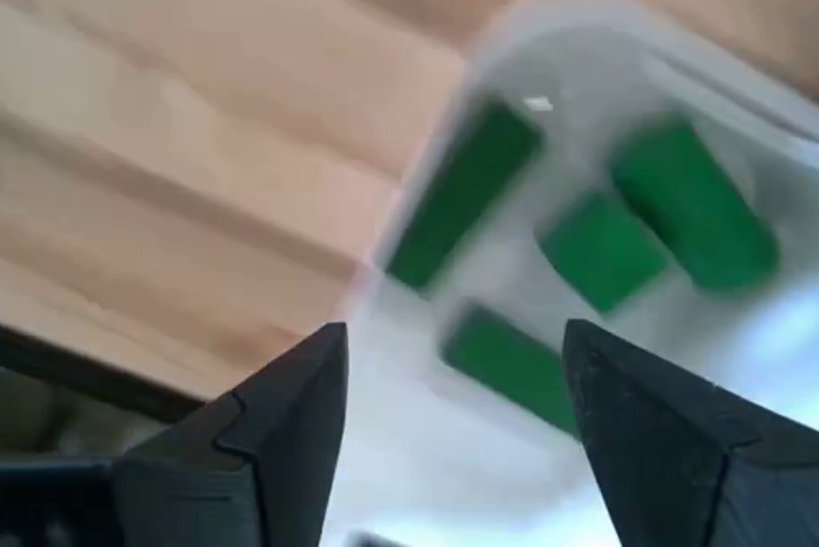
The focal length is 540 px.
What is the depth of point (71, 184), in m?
0.211
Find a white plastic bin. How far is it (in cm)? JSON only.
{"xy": [461, 473], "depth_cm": 25.7}
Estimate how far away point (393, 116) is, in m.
0.199
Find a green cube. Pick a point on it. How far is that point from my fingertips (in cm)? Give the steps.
Where the fingertips would meet: pixel (461, 342), depth ≈ 10.9 cm
Green cube: pixel (605, 255), depth ≈ 18.5 cm
Ahead = object depth − fingertip depth = 18.5 − 10.9 = 7.6 cm
Right of the fingertips ≈ 5.7 cm
Down from the fingertips ≈ -1.7 cm
Total distance = √(ahead² + right² + down²) = √(7.6² + 5.7² + (-1.7)²) = 9.7 cm
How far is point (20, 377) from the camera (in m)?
0.253
